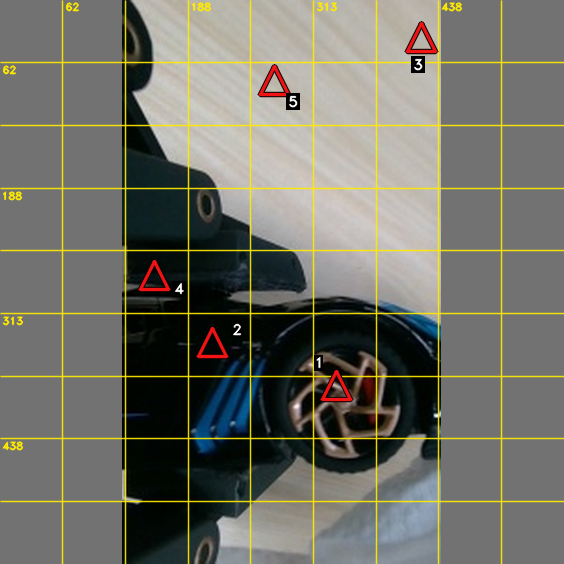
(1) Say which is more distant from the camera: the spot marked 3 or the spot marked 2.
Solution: The spot marked 3.
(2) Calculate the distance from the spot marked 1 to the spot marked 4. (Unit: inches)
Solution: 1.6 inches.
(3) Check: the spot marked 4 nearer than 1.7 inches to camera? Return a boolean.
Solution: False
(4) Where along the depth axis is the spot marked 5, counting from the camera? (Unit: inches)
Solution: 8.2 inches.
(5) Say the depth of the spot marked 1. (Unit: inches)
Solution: 2.8 inches.
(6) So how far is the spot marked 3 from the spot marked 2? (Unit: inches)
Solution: 10.5 inches.
